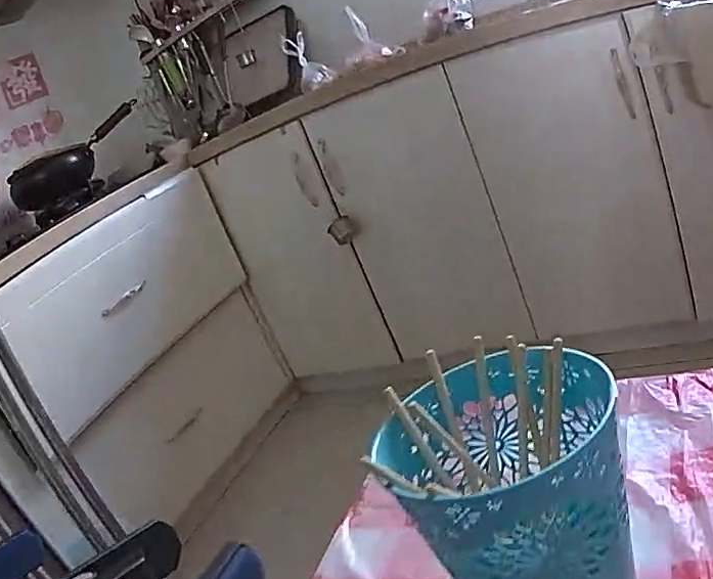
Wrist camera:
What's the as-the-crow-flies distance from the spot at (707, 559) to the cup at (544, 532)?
Around 0.16 metres
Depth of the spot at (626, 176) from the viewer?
Around 1.14 metres
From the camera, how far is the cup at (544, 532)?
Around 0.27 metres
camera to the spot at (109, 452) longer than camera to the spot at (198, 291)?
No
